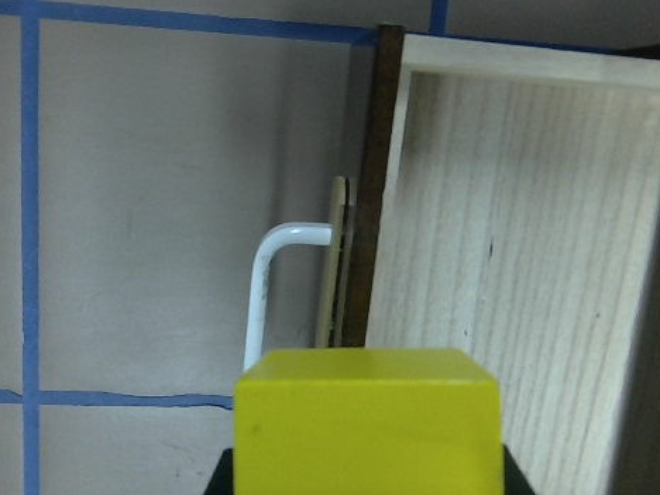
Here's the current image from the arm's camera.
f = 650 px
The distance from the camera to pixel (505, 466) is 0.142 m.
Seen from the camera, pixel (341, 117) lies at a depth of 0.413 m.
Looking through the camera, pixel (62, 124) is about 0.389 m away.
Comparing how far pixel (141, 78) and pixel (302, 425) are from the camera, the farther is pixel (141, 78).
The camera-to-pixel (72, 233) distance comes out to 0.404 m.
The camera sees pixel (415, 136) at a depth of 0.294 m.
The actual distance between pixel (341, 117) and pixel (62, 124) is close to 0.171 m.
